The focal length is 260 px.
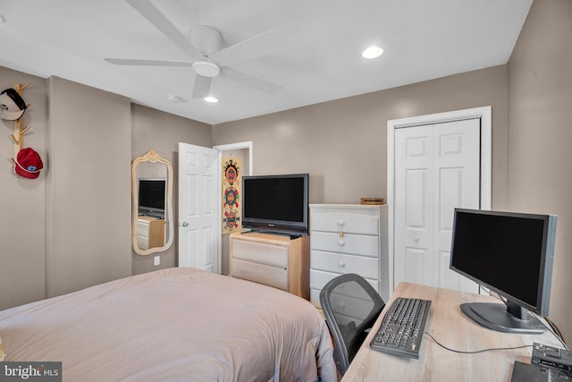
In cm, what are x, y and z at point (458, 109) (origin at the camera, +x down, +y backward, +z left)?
(-78, -247, -164)

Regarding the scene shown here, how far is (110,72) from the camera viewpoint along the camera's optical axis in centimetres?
240

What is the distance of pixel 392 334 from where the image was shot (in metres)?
1.00

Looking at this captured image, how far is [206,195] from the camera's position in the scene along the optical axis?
4000 millimetres

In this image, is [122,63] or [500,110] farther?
[500,110]

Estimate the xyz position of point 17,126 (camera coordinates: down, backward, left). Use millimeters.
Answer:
(-590, -2367, 2462)

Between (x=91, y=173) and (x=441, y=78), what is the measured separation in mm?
3702

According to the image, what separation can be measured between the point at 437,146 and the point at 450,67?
2.34ft

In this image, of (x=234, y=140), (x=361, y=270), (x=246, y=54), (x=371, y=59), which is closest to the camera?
(x=246, y=54)

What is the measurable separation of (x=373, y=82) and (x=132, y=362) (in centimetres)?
288

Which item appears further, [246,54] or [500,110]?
[500,110]

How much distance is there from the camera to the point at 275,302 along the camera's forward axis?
5.35 ft

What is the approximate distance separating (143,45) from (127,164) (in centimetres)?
156

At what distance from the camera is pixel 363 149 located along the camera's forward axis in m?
2.97

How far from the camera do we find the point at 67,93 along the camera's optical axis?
8.36 feet

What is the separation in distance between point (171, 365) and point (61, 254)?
2226 millimetres

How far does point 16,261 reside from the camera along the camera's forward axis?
7.71ft

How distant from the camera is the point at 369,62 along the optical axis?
7.32 ft

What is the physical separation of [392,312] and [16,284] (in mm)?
3173

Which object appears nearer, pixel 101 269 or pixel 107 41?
pixel 107 41

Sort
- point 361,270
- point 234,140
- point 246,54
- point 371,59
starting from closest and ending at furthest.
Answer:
point 246,54 < point 371,59 < point 361,270 < point 234,140

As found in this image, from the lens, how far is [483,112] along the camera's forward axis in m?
2.35

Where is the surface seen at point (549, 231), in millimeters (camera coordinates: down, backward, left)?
(142, -910, -927)
